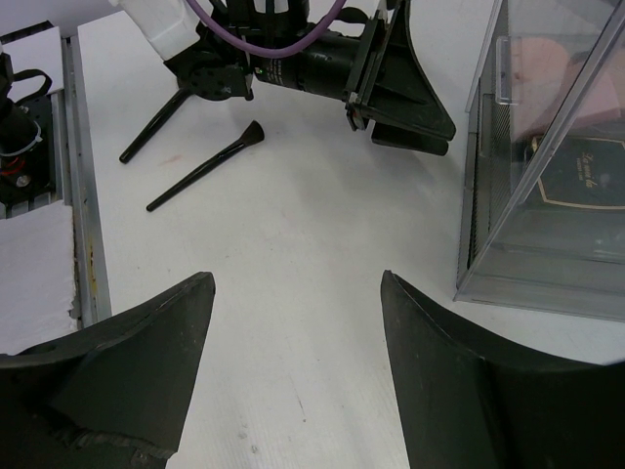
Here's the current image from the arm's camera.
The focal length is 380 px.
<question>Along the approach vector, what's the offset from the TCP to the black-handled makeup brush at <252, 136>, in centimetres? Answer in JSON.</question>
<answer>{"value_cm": 33.1}</answer>
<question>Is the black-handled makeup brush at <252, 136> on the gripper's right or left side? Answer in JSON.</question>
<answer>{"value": "left"}</answer>
